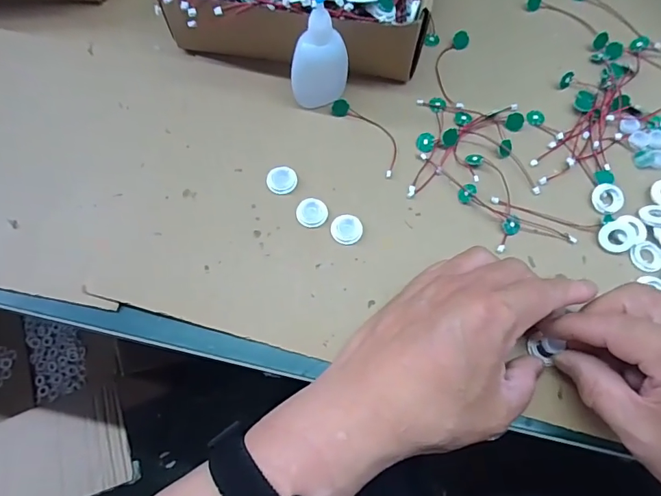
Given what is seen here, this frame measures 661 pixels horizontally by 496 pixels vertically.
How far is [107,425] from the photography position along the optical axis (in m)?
0.689

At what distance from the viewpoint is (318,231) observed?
1.104 feet

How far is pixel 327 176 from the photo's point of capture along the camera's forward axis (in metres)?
0.355

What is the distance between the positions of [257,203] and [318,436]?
0.588 ft

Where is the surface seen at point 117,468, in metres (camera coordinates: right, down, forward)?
(-0.309, 0.319, 0.662)

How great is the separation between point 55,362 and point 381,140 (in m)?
0.953

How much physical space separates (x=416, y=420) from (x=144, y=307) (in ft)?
0.636

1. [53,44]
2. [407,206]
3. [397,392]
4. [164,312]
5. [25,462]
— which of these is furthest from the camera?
[25,462]

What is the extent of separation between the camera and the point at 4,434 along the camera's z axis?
697 mm

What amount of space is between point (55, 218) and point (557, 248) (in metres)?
0.370

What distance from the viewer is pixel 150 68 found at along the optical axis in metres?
0.393

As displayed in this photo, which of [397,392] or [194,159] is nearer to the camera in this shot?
[397,392]

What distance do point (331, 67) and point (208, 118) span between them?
0.354 ft

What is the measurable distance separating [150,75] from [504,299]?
13.22 inches

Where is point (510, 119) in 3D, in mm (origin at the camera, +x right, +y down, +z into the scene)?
(145, -104, 369)

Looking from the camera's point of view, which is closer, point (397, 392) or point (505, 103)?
point (397, 392)

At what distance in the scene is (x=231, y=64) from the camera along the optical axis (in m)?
0.393

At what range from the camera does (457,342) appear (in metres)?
0.245

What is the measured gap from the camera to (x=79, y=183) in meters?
0.349

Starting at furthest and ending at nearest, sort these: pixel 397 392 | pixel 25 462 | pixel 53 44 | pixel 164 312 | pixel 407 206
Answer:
1. pixel 25 462
2. pixel 53 44
3. pixel 407 206
4. pixel 164 312
5. pixel 397 392

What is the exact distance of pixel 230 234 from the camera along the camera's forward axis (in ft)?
1.102

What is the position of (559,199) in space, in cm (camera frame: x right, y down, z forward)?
(17.4, -3.7, 34.9)

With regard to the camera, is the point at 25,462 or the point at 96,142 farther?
the point at 25,462
